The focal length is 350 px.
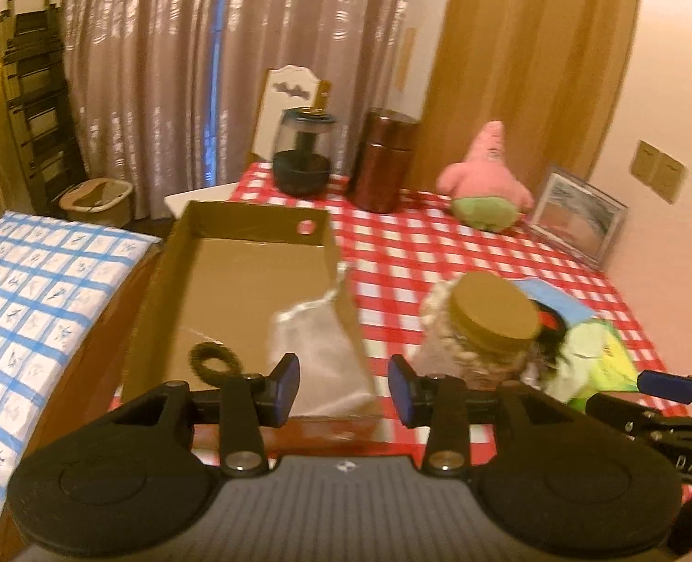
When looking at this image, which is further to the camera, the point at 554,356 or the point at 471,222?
the point at 471,222

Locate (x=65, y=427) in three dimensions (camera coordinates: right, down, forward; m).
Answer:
(-0.618, 0.326, 0.522)

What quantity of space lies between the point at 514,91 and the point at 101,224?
1.84m

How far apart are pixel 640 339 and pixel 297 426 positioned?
666 mm

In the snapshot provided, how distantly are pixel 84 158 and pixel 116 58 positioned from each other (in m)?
0.68

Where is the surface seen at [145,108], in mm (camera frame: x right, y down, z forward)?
(-1036, -891, 1411)

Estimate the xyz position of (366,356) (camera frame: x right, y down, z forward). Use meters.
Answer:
(0.018, 0.068, 0.309)

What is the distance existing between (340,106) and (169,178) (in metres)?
0.99

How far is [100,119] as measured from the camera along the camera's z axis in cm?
142.1

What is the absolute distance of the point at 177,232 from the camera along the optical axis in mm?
405

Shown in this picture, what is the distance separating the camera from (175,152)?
1.56 metres

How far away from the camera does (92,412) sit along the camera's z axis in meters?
0.64

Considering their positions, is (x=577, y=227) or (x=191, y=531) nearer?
(x=191, y=531)

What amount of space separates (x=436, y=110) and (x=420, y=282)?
42.2cm

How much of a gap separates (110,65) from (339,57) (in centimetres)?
120.8

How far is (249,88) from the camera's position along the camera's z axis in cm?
139.8

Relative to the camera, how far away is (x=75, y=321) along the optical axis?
2.048 feet

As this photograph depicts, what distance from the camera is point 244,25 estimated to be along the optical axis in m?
1.19

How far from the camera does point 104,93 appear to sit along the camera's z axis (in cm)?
132.4

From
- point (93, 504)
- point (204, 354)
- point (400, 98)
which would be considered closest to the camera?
point (93, 504)

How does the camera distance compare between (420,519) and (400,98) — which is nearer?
(420,519)

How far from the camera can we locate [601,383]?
0.960ft

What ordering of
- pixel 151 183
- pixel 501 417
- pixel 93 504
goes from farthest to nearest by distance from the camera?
pixel 151 183, pixel 501 417, pixel 93 504
